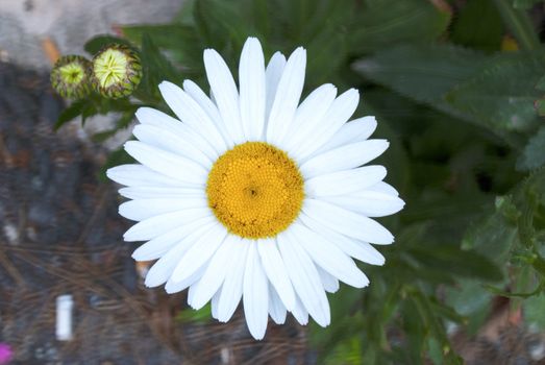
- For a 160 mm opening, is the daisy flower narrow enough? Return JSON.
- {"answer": true}
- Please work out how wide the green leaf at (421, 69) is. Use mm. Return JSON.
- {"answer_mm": 22}
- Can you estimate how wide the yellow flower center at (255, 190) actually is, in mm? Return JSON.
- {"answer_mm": 30}
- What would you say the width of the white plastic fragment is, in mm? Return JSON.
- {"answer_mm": 7}
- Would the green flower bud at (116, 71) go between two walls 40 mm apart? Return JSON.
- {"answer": true}
